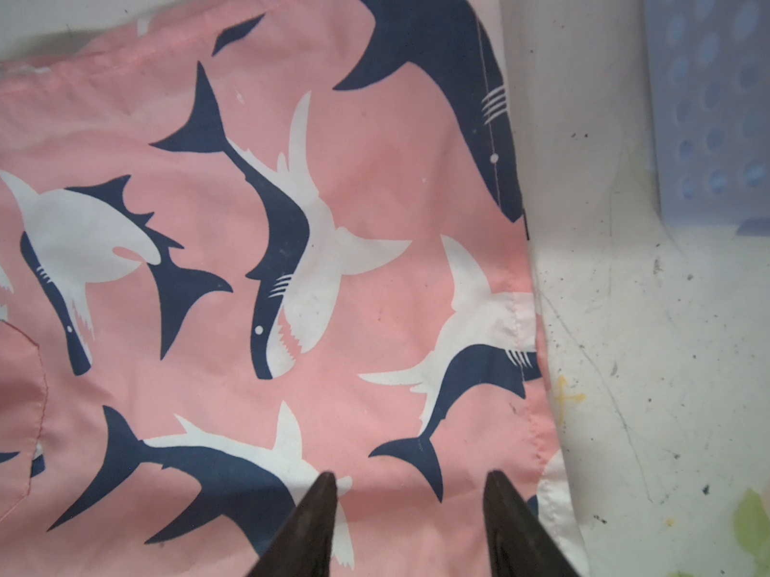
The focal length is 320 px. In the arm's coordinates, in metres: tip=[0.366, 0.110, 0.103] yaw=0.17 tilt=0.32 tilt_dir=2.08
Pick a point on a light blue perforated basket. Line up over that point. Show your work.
Light blue perforated basket: at (758, 125)
Going straight down, the gripper lands at: (425, 370)
Gap right in the picture ≈ 0.109 m
Gap up in the picture ≈ 0.101 m
Picture right, in the arm's axes = (cos(yaw), sin(yaw)) = (cos(0.17), sin(0.17)) = (0.986, 0.169)
Picture up, in the arm's axes = (-sin(yaw), cos(yaw)) = (-0.169, 0.986)
Move = gap right × picture right + gap up × picture up = 0.109 × (0.986, 0.169) + 0.101 × (-0.169, 0.986) = (0.090, 0.118) m
Target = tip + move = (0.366, 0.110) + (0.090, 0.118) = (0.456, 0.228) m
Length of the move = √(0.090² + 0.118²) = 0.148 m
Already lined up (within 0.02 m)? 0.148 ≥ 0.02, so no
